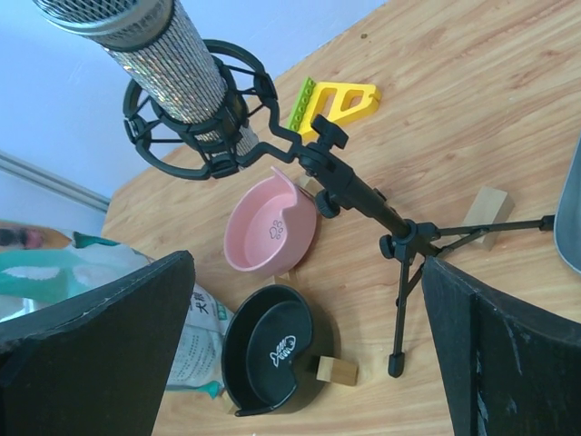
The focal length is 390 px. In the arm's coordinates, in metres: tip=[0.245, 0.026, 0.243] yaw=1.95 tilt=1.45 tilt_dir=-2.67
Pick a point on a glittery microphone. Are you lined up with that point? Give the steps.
Glittery microphone: pixel (142, 29)
Spot straight below the gripper: (491, 361)
Error right in the picture ~ -0.027 m
Error up in the picture ~ 0.082 m
Picture right, in the arm's axes = (cos(yaw), sin(yaw)) = (cos(1.95), sin(1.95)) = (-0.370, 0.929)
Picture up, in the arm's axes = (-sin(yaw), cos(yaw)) = (-0.929, -0.370)
Move = error right * picture right + error up * picture up = -0.027 * (-0.370, 0.929) + 0.082 * (-0.929, -0.370) = (-0.066, -0.055) m
New position = tip + move = (0.245, 0.026) + (-0.066, -0.055) = (0.179, -0.029) m
Length of the move = sqrt((-0.066)**2 + (-0.055)**2) = 0.086 m
Lined up (within 0.02 m)? 0.086 >= 0.02, so no
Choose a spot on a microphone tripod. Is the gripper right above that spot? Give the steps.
Microphone tripod: pixel (349, 194)
Spot straight below the gripper: (491, 361)
Error right in the picture ~ -0.032 m
Error up in the picture ~ 0.092 m
Picture right, in the arm's axes = (cos(yaw), sin(yaw)) = (cos(1.95), sin(1.95)) = (-0.370, 0.929)
Picture up, in the arm's axes = (-sin(yaw), cos(yaw)) = (-0.929, -0.370)
Move = error right * picture right + error up * picture up = -0.032 * (-0.370, 0.929) + 0.092 * (-0.929, -0.370) = (-0.074, -0.064) m
New position = tip + move = (0.245, 0.026) + (-0.074, -0.064) = (0.171, -0.038) m
Length of the move = sqrt((-0.074)**2 + (-0.064)**2) = 0.098 m
Lined up (within 0.02 m)? 0.098 >= 0.02, so no
